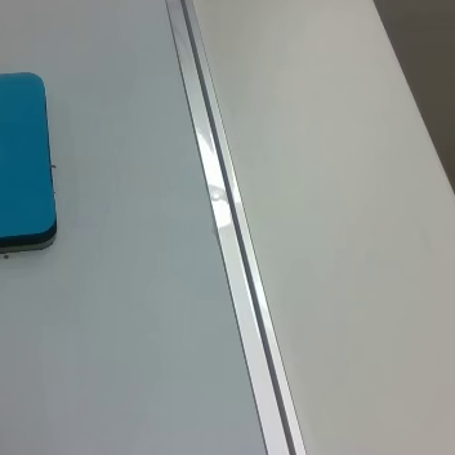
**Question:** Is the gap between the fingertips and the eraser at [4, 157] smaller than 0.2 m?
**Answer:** No

